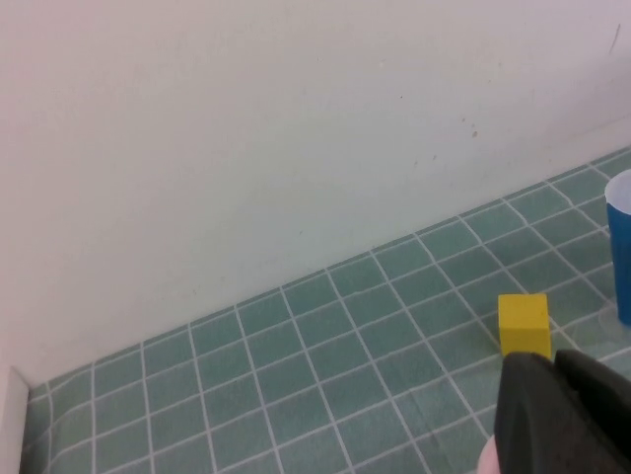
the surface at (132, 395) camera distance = 0.565 m
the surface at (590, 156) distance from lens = 0.671 m
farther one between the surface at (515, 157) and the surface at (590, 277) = the surface at (515, 157)
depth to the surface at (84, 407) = 0.569 m
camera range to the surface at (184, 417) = 0.528 m
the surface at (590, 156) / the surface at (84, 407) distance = 0.588 m
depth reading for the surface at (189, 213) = 0.553 m
